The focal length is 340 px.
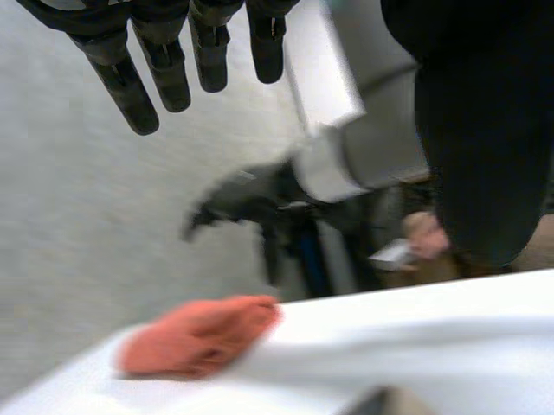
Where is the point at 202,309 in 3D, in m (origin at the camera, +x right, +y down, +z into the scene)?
(-0.126, 0.168, 0.570)

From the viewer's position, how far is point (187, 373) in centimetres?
48.0

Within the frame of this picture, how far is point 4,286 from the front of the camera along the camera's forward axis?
0.632 metres

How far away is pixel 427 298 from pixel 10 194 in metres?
0.800

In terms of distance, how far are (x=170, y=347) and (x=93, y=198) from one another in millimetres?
535

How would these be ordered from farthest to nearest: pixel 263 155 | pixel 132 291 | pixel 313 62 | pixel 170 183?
pixel 313 62
pixel 263 155
pixel 170 183
pixel 132 291

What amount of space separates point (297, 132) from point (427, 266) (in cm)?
140.4

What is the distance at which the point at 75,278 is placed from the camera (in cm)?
75.9

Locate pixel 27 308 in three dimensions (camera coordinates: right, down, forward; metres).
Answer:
(-0.489, 0.191, 0.657)

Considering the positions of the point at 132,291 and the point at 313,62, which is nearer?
the point at 132,291

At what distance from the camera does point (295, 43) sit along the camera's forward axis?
106.83 inches

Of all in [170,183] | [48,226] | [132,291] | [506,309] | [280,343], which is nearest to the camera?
[506,309]

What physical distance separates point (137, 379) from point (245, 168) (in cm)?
122.6

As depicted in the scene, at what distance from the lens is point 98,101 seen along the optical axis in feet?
3.056

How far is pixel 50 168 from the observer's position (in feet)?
2.507

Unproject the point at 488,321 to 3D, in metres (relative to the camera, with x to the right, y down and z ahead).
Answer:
(0.254, 0.134, 0.406)

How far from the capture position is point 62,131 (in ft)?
2.670

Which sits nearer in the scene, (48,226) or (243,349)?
(243,349)

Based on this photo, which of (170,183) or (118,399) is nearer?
(118,399)

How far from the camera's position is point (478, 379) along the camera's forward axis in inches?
12.43

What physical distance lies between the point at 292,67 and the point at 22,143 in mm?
2359

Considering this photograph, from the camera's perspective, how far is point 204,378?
0.465 m

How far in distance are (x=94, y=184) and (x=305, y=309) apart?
62.0cm
